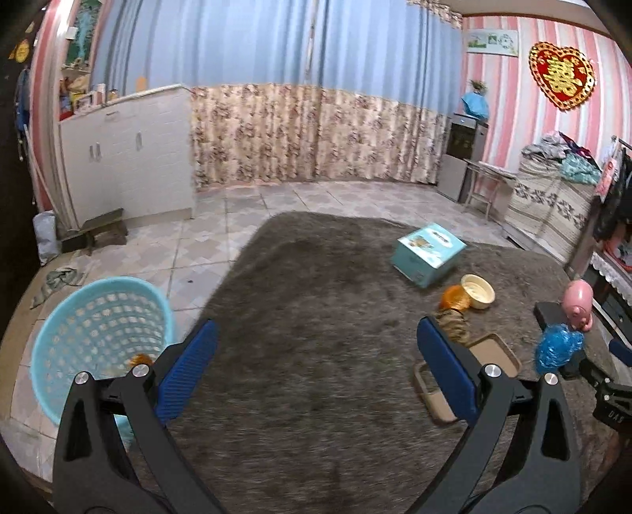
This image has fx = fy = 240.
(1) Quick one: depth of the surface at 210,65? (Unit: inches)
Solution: The distance between the lens and the surface at 210,65 is 56.7 in.
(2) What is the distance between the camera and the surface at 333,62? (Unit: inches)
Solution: The distance from the camera to the surface at 333,62 is 68.7 in.
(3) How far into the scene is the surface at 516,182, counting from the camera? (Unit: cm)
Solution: In camera coordinates, the surface at 516,182 has a depth of 159.2 cm.
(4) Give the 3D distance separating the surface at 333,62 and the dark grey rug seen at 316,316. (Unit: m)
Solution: Taking depth into account, the surface at 333,62 and the dark grey rug seen at 316,316 are 2.340 m apart.
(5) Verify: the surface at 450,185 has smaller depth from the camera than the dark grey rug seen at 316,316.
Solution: Nope
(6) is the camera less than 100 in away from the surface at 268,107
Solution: Yep
